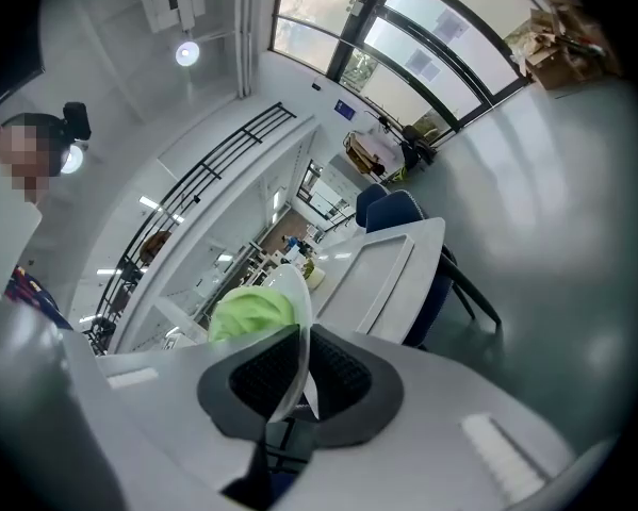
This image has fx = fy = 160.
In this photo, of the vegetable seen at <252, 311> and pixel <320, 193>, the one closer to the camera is the vegetable seen at <252, 311>.
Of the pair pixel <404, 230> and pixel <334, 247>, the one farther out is pixel <334, 247>.
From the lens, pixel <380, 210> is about 0.728 m away.
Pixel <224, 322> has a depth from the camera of 0.107 m.
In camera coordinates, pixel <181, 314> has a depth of 2.464 m.
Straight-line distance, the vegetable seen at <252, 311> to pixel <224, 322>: 0.026 m.
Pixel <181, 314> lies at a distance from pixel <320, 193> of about 5.294 m.
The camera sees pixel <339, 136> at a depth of 3.484 m.
